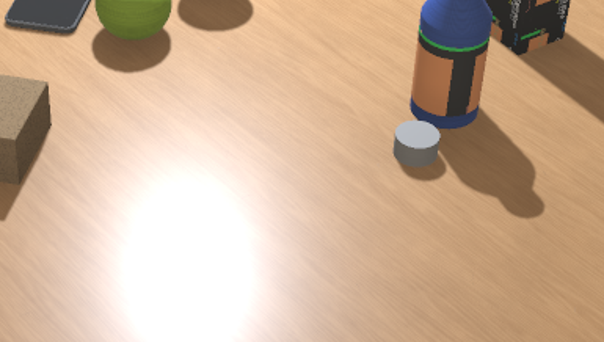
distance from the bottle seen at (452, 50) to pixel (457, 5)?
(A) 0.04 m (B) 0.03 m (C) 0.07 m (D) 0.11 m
(A) 0.04 m
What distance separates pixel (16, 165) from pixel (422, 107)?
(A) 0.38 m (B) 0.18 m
(A) 0.38 m
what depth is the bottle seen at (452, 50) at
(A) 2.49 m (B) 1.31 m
(B) 1.31 m
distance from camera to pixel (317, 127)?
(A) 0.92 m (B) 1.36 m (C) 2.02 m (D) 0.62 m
(B) 1.36 m
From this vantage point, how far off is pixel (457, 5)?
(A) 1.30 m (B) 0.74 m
(A) 1.30 m
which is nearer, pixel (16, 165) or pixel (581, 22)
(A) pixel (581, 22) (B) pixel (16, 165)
(B) pixel (16, 165)
